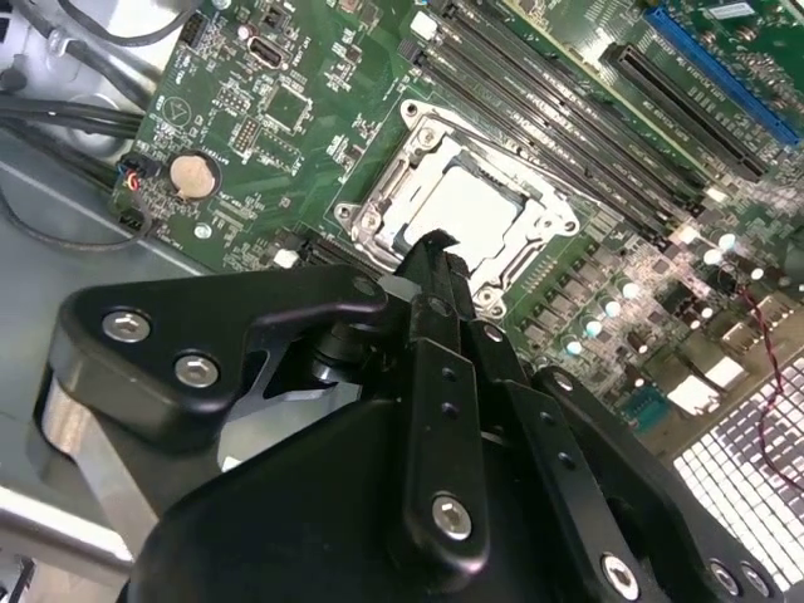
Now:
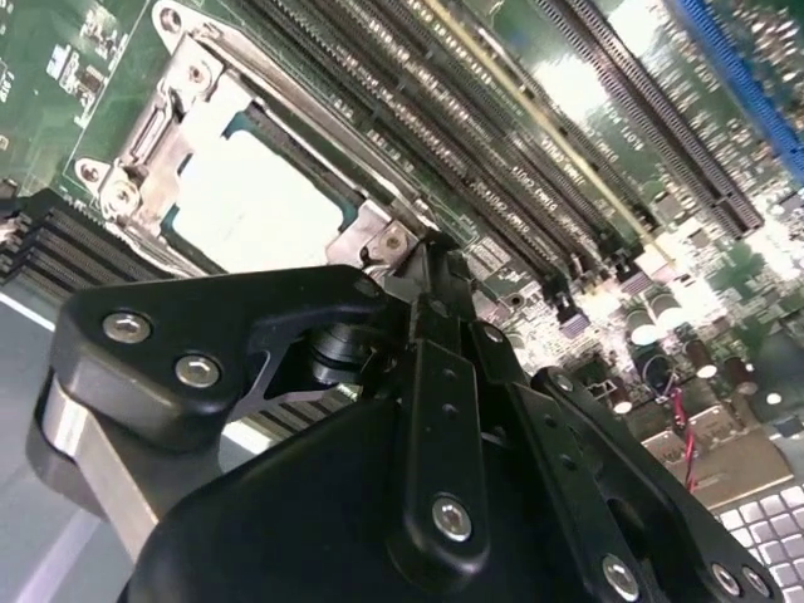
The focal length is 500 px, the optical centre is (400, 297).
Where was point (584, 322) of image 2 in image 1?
[677, 249]
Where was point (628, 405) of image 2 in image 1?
[709, 310]
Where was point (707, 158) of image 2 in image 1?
[730, 135]
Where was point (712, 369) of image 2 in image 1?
[760, 272]
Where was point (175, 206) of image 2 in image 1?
[405, 224]
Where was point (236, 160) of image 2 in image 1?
[450, 185]
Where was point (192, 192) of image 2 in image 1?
[418, 212]
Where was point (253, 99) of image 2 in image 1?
[462, 148]
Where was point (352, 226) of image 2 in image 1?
[520, 217]
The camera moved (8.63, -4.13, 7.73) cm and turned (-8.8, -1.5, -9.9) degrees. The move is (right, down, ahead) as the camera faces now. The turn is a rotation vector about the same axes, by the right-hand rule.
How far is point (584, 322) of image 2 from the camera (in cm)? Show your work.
Same point in image 1: (677, 249)
Lens distortion: small
With the camera's turn undone = (677, 249) rotated by (8.8, 1.5, 9.9) degrees = (711, 221)
Shift in x = 711 − 584 = 127 px
Pixels from centre = 711 − 400 = 311 px
Depth = (focal length × move right − pixels from centre × move ahead) / shift = (500 × 8.63 − 311 × 7.73) / 127 = (4315 − 2404.03) / 127 = 1910.97 / 127 = 15.0 cm
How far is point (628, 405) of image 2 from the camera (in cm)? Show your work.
Same point in image 1: (709, 310)
Lens distortion: small
With the camera's turn undone = (709, 310) rotated by (8.8, 1.5, 9.9) degrees = (727, 288)
Shift in y = 288 − 405 = -117 px
Pixels from centre = 288 − 297 = -9 px
Depth = (focal length × move down − pixels from centre × move ahead) / shift = (500 × (-4.13) − (-9) × 7.73) / (-117) = (-2065 − (-69.57)) / (-117) = -1995.43 / (-117) = 17.1 cm
